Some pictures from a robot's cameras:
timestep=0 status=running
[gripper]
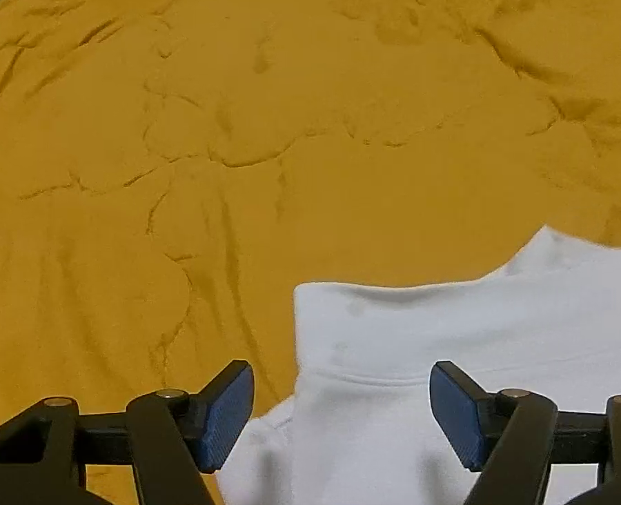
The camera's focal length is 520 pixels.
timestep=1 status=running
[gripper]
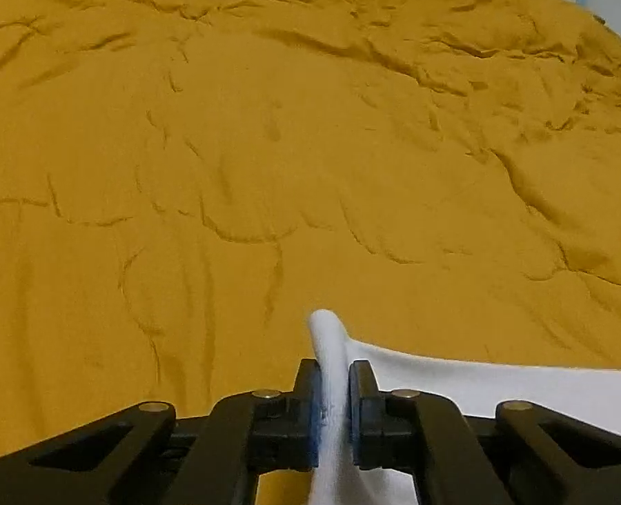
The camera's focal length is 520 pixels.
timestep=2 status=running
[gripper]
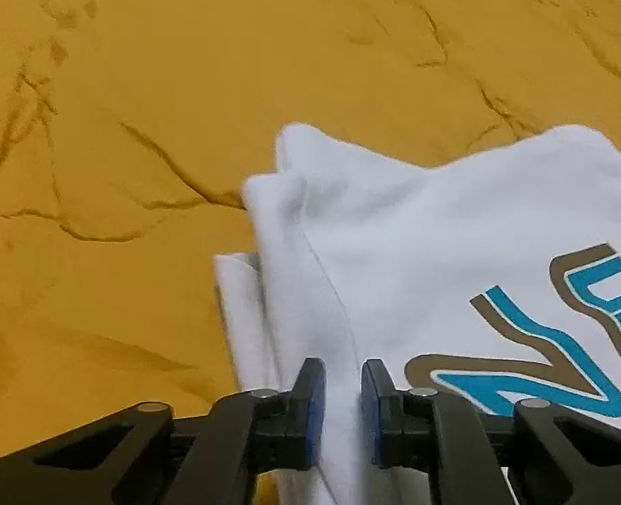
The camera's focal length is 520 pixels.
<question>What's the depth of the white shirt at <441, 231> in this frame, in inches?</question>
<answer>8.4 inches</answer>
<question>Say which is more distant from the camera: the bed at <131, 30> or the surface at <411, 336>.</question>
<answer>The bed at <131, 30></answer>
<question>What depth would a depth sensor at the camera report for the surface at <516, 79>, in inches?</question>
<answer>15.3 inches</answer>
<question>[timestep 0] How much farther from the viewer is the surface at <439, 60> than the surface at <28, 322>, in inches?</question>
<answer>7.8 inches</answer>
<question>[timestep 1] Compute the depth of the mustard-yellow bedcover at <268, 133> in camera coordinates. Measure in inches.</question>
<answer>17.7 inches</answer>
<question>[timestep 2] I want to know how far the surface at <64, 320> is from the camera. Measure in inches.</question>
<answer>7.5 inches</answer>
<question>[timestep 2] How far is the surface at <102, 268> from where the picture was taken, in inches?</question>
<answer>8.3 inches</answer>
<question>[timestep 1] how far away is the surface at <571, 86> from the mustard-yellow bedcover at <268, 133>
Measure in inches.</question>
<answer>26.5 inches</answer>
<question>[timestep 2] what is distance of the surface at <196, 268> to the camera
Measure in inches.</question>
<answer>8.6 inches</answer>
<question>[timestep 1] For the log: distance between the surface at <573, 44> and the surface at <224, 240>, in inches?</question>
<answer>41.4 inches</answer>
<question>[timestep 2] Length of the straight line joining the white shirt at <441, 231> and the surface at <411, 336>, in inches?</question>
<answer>2.3 inches</answer>
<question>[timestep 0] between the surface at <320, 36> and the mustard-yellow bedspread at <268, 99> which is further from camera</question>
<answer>The surface at <320, 36></answer>
